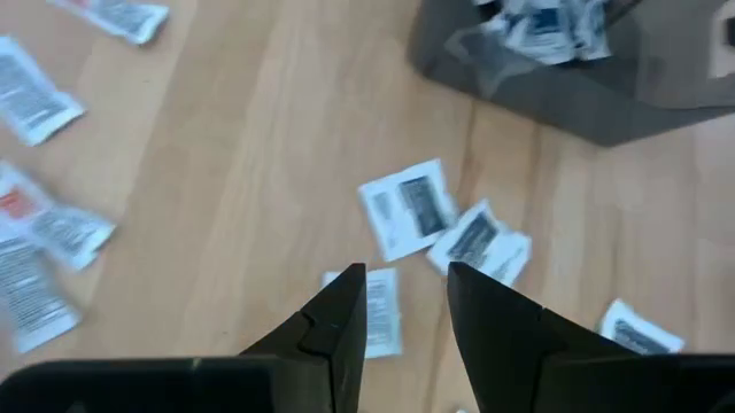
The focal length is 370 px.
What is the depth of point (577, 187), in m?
0.258
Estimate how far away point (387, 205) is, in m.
0.226
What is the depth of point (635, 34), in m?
0.294
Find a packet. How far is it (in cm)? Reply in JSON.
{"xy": [378, 309], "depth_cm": 21.4}
